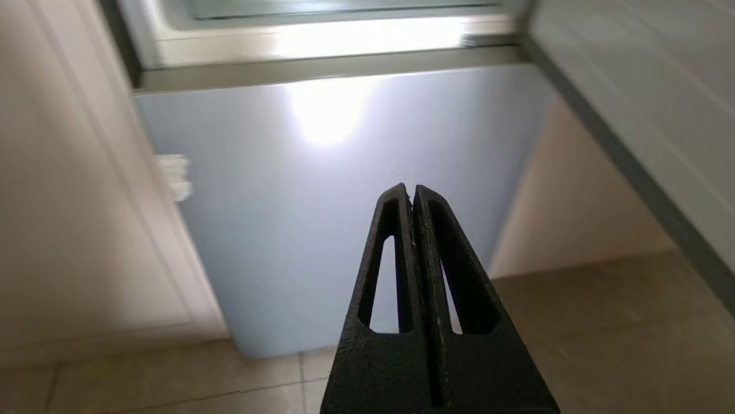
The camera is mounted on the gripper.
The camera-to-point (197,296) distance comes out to 102 centimeters.
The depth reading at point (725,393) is 106 centimeters.
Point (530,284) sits 127 centimeters from the camera.
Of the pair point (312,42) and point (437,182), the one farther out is point (437,182).
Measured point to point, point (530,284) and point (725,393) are 51 centimeters apart.
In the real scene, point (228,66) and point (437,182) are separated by 38 centimeters, point to point.
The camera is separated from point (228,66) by 62 centimeters.
